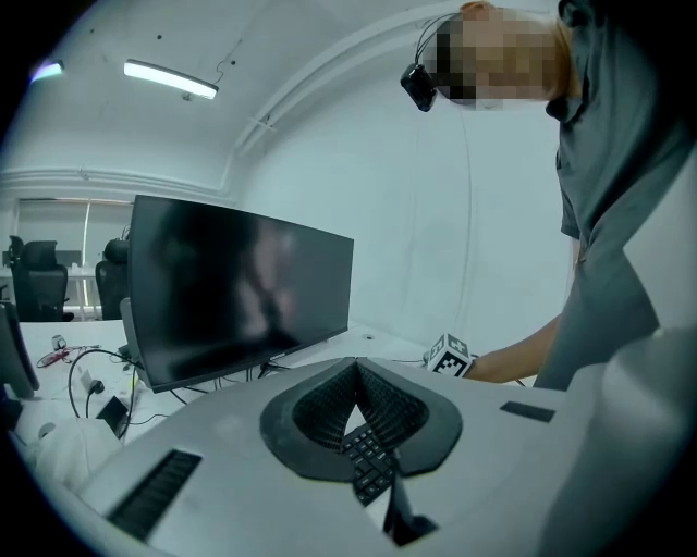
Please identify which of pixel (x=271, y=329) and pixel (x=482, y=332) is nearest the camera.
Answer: Pixel (x=271, y=329) sits closer.
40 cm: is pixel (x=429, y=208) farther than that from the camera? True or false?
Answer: True.
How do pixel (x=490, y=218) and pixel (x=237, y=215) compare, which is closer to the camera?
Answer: Pixel (x=237, y=215) is closest.
